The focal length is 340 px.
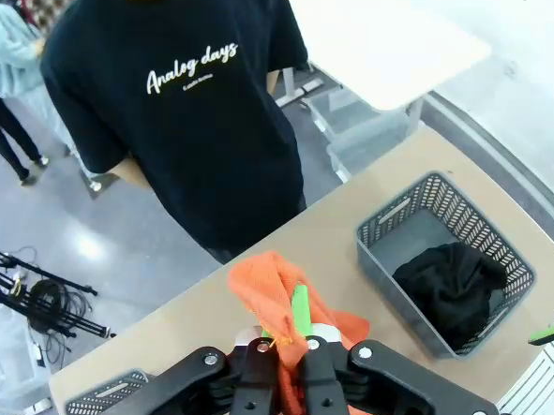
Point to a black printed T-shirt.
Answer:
(178, 100)

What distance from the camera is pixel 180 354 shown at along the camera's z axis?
64.4 cm

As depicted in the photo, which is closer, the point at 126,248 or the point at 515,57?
the point at 515,57

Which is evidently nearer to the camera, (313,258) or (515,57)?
(313,258)

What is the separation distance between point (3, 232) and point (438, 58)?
121.75 inches

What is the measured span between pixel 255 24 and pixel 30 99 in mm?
1545

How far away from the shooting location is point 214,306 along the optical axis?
0.69m

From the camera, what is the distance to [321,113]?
2.02 m

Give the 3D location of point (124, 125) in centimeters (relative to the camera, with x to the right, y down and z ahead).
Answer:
(-23.5, -12.7, 47.8)

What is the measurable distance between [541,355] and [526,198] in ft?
4.09

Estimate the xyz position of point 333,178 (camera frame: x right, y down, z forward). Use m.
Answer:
(0.305, -0.157, 1.826)

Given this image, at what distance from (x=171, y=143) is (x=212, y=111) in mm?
85

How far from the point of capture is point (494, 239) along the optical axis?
539mm

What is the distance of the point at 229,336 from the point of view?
0.65 m

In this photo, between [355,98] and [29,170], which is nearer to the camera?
[355,98]

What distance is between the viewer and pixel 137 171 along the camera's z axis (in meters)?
0.60

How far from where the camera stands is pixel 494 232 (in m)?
0.53

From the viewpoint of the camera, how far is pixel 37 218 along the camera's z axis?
211.6cm
